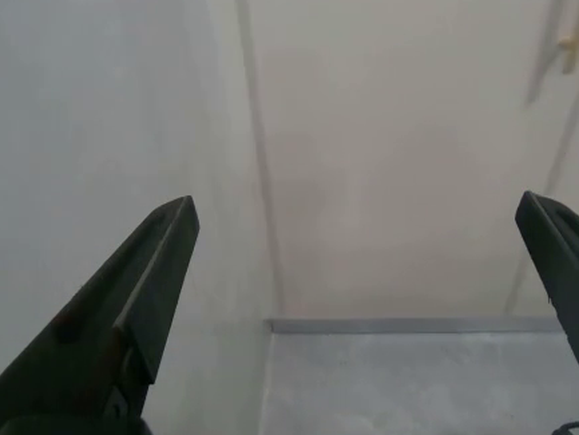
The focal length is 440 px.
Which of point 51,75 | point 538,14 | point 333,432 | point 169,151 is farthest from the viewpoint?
point 333,432

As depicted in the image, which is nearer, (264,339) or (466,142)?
(466,142)

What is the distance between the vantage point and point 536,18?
432 mm

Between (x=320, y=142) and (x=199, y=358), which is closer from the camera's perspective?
(x=199, y=358)

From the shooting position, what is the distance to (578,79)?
0.468 metres

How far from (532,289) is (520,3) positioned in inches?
17.21

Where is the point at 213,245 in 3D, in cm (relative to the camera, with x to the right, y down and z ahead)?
(-7.4, 2.8, 43.5)

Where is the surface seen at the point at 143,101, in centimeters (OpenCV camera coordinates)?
(-9.1, -7.3, 28.3)

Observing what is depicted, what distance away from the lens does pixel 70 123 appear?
0.687ft

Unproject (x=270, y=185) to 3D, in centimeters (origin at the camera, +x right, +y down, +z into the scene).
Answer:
(-2.3, -4.1, 56.4)

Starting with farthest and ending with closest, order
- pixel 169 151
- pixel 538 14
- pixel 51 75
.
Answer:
pixel 538 14 → pixel 169 151 → pixel 51 75

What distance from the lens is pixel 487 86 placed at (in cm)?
47.6

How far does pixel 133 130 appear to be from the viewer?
10.57 inches

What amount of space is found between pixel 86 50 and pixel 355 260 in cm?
47.9

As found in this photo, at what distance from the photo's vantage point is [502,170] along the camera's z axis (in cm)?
53.9

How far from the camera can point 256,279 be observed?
652 mm

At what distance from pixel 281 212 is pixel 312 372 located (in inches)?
12.81

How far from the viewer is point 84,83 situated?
22.2 cm

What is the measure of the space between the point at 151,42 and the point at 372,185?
33.6 centimetres

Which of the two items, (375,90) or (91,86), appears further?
(375,90)

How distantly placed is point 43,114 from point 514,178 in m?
0.530

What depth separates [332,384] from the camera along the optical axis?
732 mm

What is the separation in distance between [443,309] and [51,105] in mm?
643
